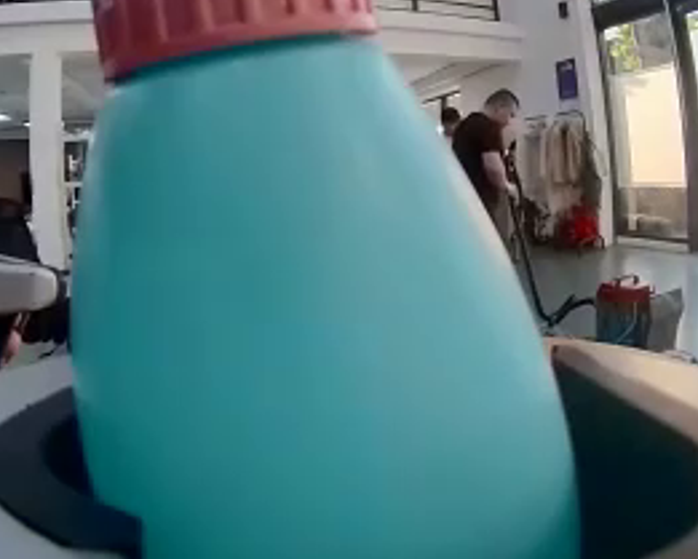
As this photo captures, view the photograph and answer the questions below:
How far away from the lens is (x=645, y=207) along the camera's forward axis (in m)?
3.465

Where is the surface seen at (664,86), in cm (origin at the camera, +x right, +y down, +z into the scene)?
(294.8, -158.6, 282.3)

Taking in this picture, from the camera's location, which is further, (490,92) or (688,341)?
(490,92)

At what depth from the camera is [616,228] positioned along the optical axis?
3.871m

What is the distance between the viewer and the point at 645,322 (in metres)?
1.661

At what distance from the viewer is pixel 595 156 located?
11.232 ft

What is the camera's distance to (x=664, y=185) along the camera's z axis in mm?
3185

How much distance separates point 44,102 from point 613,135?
5348 mm

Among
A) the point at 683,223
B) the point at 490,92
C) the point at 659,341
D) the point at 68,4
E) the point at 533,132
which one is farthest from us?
the point at 490,92

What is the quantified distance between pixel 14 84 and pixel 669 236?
25.440ft

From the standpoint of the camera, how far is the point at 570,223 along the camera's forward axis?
12.388 ft

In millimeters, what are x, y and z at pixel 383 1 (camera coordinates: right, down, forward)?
(344, -2863, 3530)

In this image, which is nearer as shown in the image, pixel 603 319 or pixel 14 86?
pixel 603 319

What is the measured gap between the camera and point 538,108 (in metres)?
3.948

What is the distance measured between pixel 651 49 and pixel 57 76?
5.401 metres

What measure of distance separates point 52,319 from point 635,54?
5062 millimetres

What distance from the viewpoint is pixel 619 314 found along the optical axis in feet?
5.909
